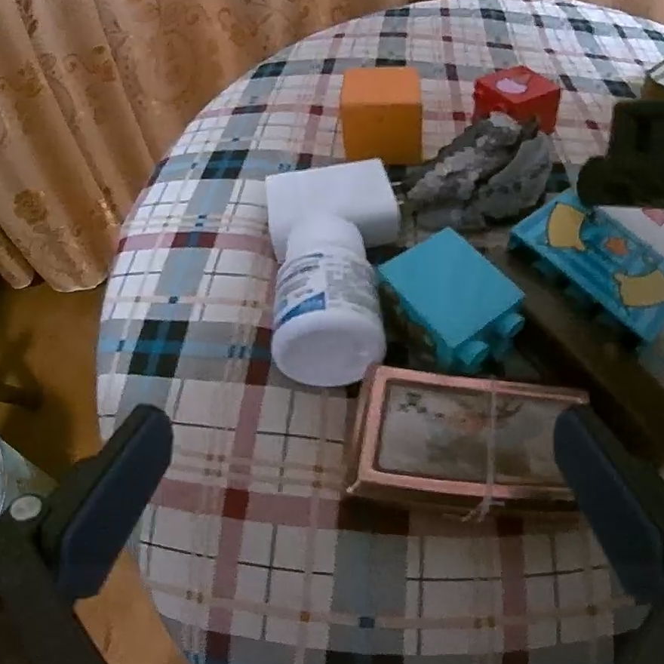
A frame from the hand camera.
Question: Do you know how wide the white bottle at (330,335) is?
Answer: 1.3 inches.

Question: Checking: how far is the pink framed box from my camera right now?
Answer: 4.8 inches.

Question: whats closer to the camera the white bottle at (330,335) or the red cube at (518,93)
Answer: The white bottle.

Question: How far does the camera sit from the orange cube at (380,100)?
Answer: 8.0 inches.

